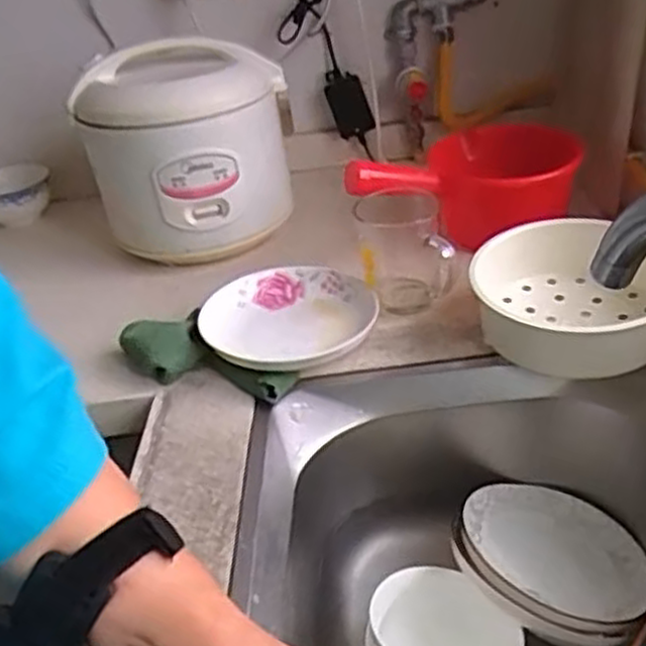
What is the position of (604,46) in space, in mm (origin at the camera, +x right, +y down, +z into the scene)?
(490, -481, 1276)

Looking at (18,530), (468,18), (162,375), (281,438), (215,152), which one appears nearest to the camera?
(18,530)

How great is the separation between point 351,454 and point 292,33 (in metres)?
0.568

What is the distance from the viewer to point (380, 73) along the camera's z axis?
105.8 cm

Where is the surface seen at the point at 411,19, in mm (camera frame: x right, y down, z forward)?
(120, -408, 1012)

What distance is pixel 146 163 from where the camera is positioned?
83.6 cm

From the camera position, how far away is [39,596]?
353mm

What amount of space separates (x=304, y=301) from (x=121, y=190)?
9.78 inches

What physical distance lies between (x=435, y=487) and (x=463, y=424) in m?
0.071

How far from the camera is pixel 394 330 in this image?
2.509 ft

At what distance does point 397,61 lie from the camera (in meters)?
1.041

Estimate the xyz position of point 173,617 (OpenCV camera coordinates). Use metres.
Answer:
(-0.066, 0.131, 0.353)

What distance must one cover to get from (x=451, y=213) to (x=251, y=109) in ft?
0.870

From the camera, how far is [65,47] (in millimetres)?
1048

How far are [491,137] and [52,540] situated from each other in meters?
0.728

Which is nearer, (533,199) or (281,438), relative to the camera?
(281,438)

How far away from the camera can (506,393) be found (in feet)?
2.301

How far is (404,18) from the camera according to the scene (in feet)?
3.322

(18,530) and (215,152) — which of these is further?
(215,152)

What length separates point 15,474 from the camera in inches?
13.79

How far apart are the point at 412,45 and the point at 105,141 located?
435 mm

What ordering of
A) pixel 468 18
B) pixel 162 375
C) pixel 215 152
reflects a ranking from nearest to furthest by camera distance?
pixel 162 375, pixel 215 152, pixel 468 18

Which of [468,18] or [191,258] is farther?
[468,18]
